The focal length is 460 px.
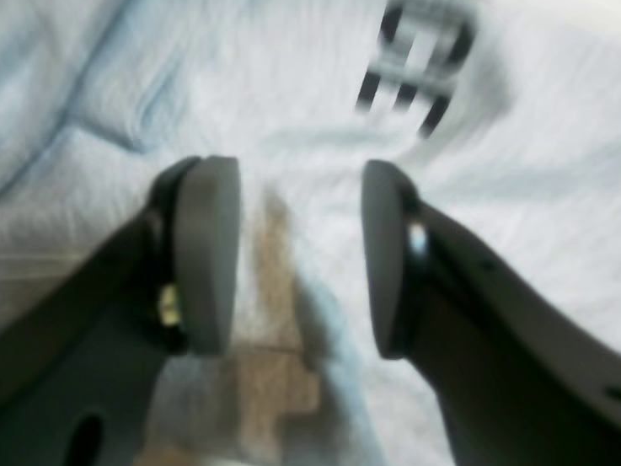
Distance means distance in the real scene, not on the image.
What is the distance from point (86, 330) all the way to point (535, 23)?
0.192 metres

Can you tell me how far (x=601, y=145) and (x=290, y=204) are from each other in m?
0.120

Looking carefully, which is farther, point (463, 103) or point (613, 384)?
point (463, 103)

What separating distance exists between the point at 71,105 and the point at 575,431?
179mm

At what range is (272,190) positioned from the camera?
16.4 centimetres

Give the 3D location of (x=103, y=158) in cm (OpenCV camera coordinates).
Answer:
(-7.7, -2.7, 16.8)

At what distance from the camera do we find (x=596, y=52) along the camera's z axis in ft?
0.591

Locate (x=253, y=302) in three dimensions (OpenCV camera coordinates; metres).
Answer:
(-0.020, 0.024, 0.160)

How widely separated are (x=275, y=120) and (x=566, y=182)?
0.112 meters

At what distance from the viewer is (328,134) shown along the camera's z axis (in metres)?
0.167

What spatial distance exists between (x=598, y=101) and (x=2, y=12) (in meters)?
0.239

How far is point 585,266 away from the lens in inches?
6.89

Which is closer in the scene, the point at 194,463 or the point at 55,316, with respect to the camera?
the point at 55,316

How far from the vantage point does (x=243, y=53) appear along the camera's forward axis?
17.7 centimetres

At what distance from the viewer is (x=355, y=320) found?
6.29 inches

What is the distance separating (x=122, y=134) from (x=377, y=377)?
0.414 feet

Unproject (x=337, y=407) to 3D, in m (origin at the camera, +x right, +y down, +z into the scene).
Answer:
(0.009, 0.059, 0.156)

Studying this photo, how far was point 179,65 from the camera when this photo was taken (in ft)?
0.582

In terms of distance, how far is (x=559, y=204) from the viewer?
6.97 inches

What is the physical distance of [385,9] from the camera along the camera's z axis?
183 mm

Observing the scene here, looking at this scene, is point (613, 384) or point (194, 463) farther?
point (194, 463)
